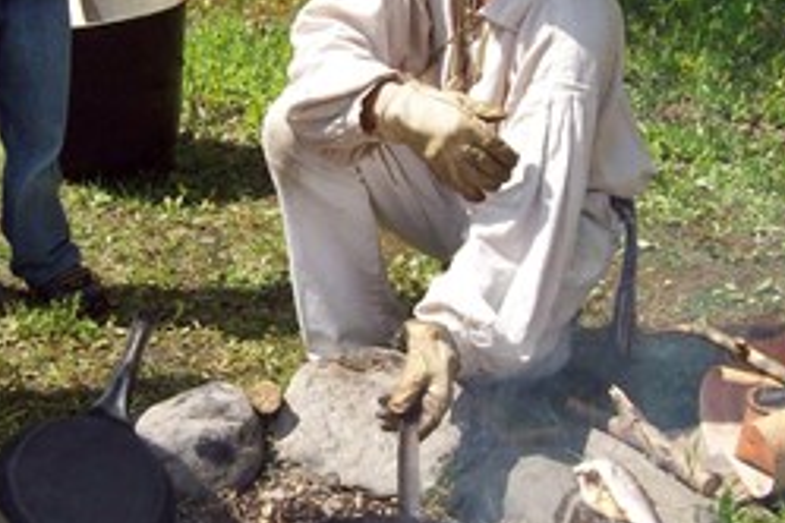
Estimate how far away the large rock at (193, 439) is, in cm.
393.8
